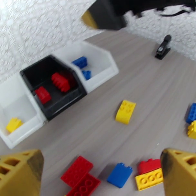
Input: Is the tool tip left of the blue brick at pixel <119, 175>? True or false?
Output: true
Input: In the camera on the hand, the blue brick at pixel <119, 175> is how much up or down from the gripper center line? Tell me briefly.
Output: Estimate: 13.1 cm down.
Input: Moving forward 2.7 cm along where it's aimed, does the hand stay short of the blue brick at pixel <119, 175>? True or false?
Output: true
